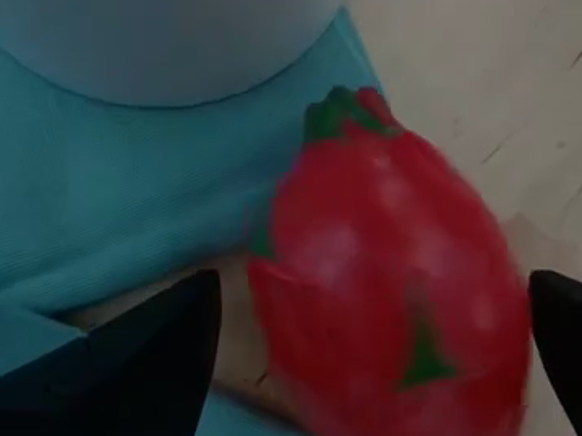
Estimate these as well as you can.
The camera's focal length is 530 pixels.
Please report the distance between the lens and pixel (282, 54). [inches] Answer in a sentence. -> The estimated depth of pixel (282, 54) from the camera is 4.2 inches.
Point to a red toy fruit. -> (393, 316)
